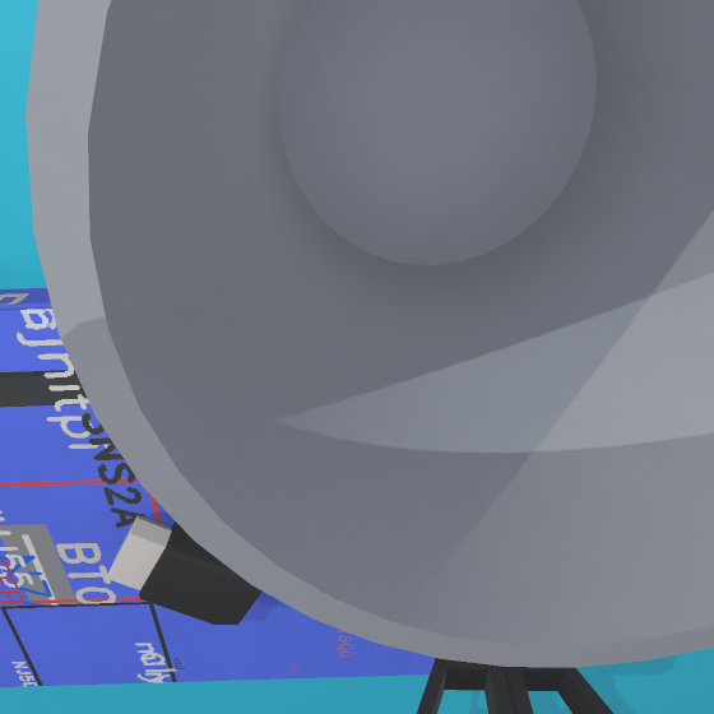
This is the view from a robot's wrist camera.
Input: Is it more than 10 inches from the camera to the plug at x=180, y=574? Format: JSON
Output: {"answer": false}
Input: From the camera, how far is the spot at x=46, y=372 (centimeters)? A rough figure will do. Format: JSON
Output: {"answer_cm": 14}
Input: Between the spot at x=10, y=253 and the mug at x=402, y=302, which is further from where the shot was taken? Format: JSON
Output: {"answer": "spot at x=10, y=253"}
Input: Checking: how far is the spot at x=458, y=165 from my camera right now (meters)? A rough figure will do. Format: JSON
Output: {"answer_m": 0.12}
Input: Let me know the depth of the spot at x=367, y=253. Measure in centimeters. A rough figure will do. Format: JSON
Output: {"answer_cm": 13}
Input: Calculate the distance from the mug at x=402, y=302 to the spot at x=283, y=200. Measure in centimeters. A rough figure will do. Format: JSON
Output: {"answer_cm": 3}
